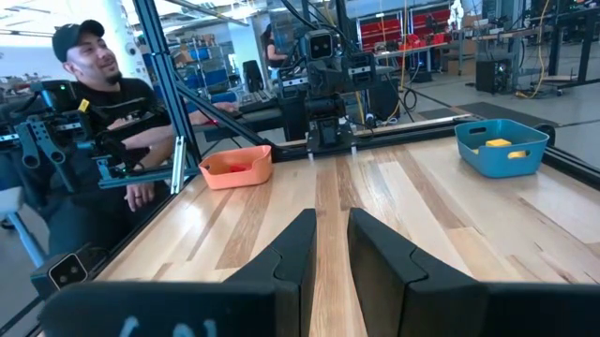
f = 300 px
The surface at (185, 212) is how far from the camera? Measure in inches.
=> 23.2 inches.
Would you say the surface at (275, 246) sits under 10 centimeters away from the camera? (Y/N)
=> Y.
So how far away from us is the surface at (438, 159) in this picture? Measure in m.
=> 0.616 meters.
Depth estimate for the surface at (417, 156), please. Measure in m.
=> 0.646 meters.
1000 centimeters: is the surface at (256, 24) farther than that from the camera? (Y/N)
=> N.
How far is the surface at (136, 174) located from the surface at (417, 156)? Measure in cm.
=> 71.1 centimeters.
